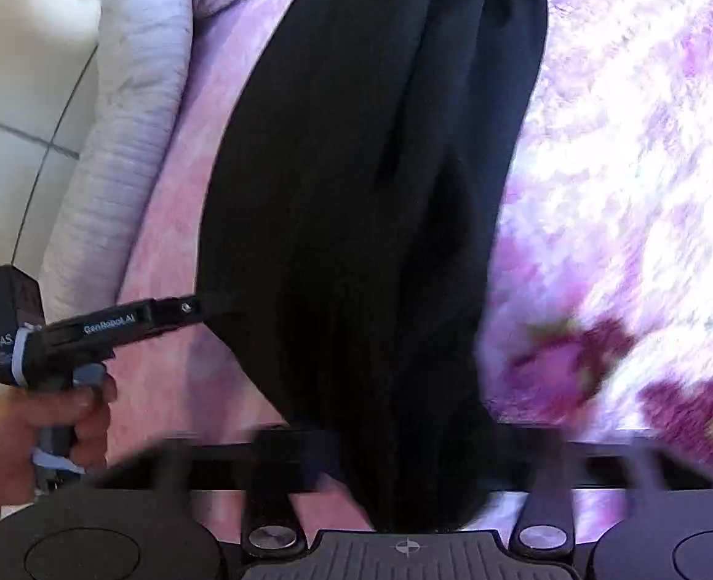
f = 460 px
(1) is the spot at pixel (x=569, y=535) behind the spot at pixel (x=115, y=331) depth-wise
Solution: no
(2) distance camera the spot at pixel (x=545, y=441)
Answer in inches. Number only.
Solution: 3.2
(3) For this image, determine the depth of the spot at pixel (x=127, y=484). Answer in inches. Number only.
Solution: 2.8
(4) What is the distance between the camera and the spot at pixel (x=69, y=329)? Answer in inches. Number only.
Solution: 9.6
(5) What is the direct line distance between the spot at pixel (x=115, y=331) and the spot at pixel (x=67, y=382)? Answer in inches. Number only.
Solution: 2.1
